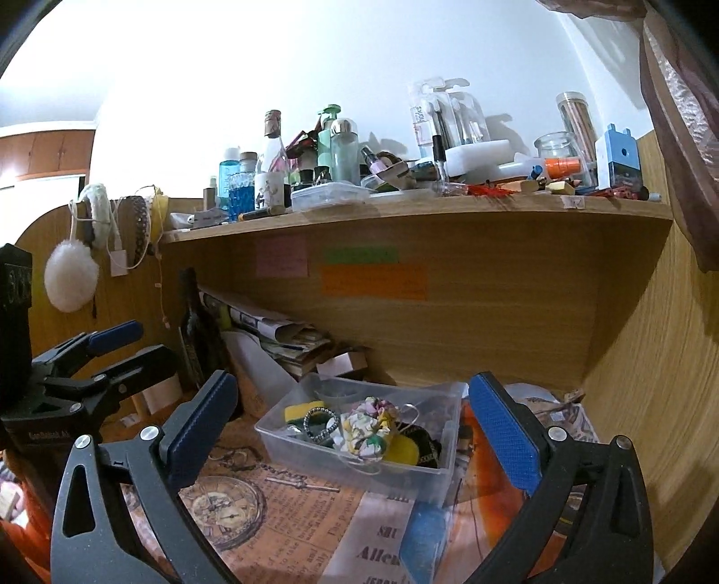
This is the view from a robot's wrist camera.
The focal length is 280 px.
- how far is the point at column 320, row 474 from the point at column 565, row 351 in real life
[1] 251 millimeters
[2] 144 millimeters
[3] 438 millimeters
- [3] 438 millimeters
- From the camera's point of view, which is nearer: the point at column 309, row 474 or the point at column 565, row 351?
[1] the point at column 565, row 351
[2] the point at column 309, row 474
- [2] the point at column 309, row 474
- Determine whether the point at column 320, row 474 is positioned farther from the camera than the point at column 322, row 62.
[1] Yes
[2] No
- [2] No
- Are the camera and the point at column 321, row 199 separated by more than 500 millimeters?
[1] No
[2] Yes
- [1] No
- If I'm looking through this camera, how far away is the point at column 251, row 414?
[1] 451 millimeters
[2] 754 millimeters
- [1] 451 millimeters
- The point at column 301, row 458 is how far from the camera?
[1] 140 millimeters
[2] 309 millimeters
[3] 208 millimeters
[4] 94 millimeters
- [2] 309 millimeters
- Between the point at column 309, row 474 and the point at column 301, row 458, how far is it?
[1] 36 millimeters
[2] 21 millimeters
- [1] 36 millimeters
